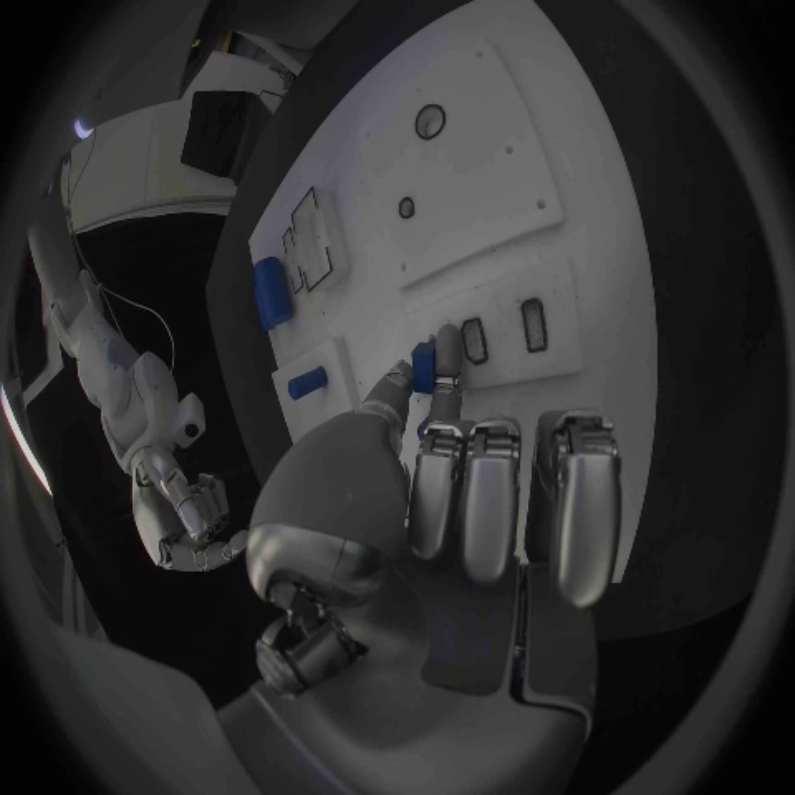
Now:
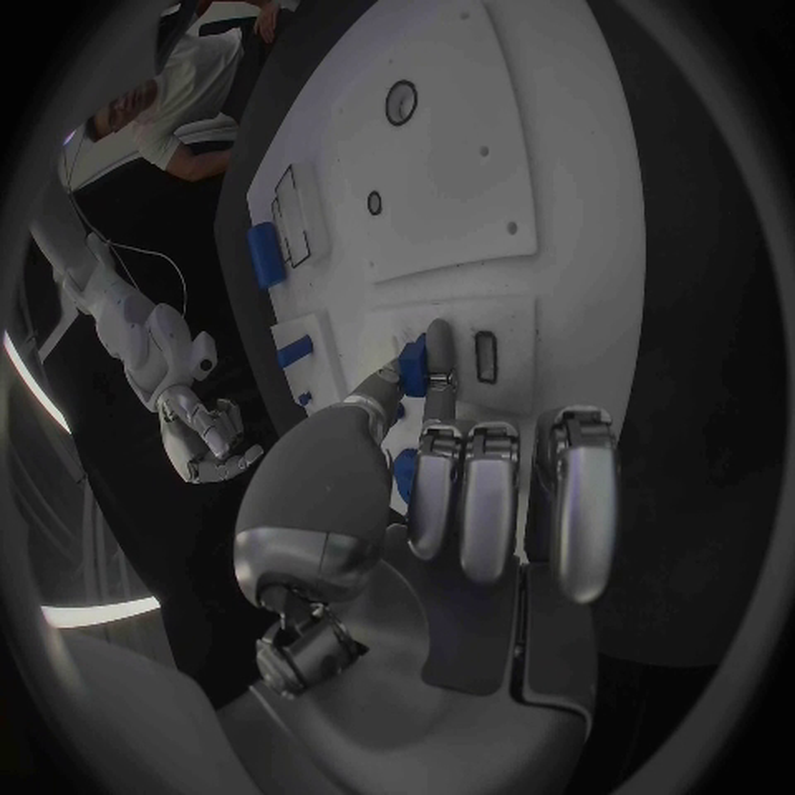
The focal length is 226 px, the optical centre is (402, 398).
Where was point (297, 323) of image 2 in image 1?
[306, 357]
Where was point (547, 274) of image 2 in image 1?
[571, 239]
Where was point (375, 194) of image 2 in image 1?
[406, 200]
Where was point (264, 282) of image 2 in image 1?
[268, 317]
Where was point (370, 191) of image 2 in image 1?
[401, 198]
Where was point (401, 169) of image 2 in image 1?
[433, 174]
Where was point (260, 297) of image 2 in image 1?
[258, 345]
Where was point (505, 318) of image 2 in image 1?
[546, 282]
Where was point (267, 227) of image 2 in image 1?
[273, 262]
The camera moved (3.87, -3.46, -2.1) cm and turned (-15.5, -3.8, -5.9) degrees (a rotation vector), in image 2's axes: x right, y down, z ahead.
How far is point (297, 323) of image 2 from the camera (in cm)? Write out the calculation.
Same point in image 1: (306, 357)
Lens distortion: too large to triangulate
Depth ≈ 22.7 cm
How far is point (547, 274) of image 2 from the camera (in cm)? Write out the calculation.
Same point in image 1: (571, 239)
Lens distortion: too large to triangulate
Depth ≈ 8.5 cm
